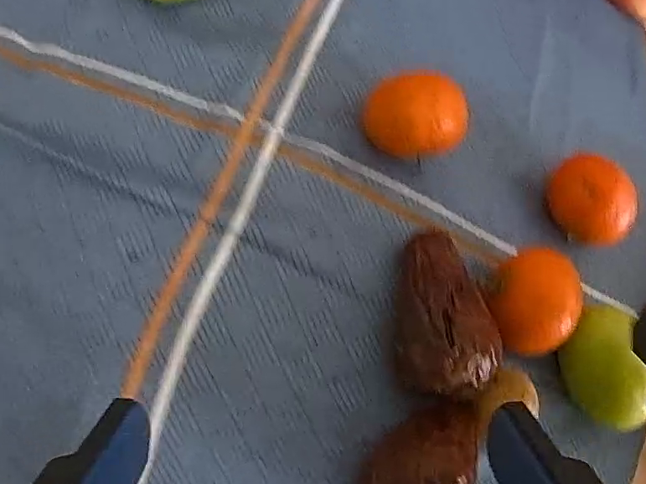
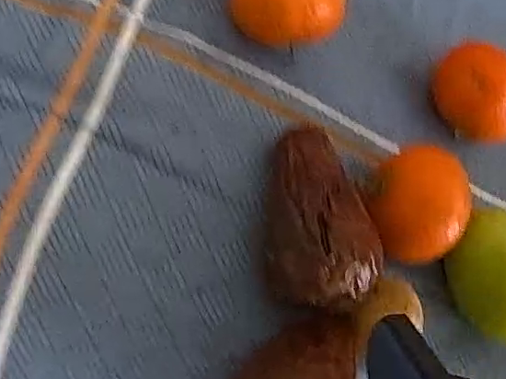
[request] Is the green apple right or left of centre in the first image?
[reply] right
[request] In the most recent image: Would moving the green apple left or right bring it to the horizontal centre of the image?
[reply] left
